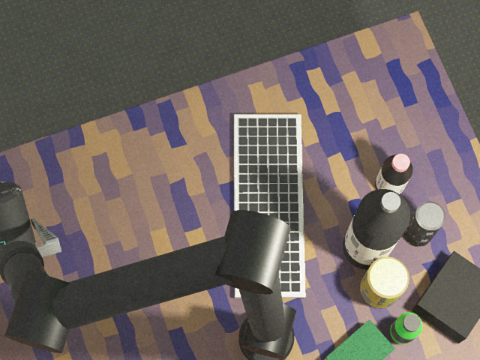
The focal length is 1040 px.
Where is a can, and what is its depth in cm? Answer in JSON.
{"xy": [384, 282], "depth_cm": 181.6}
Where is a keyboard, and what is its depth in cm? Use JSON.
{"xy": [273, 184], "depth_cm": 196.3}
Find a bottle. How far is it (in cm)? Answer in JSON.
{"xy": [406, 328], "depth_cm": 180.0}
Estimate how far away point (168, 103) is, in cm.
202.7
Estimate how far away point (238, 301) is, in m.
1.914
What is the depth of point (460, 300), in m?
1.855
